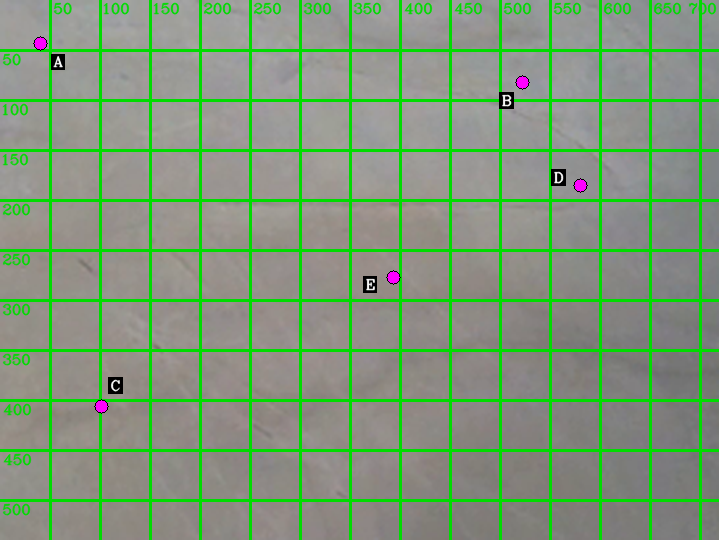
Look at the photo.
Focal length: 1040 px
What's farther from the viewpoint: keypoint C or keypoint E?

Keypoint E.

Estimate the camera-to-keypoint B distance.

32.7cm.

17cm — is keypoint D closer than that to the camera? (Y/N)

N.

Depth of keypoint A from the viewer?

29.1cm.

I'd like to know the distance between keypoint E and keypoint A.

11.5cm.

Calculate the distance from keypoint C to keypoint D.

15.4cm.

